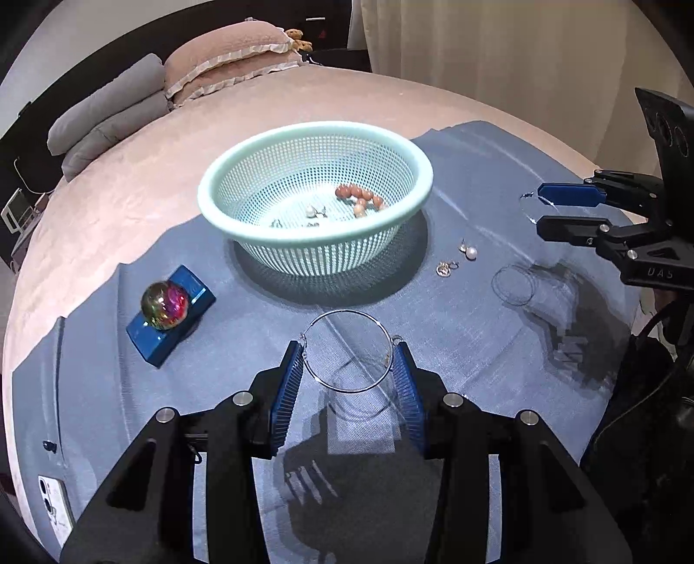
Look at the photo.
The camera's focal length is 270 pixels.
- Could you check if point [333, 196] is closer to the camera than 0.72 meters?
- yes
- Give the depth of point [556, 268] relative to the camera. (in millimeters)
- approx. 231 millimeters
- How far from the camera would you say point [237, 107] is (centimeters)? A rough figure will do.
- approx. 60 centimeters
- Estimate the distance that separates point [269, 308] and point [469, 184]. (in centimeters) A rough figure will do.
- approx. 29 centimeters
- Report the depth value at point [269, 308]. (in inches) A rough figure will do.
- approx. 9 inches
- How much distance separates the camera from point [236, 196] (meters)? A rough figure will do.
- approx. 0.25 meters
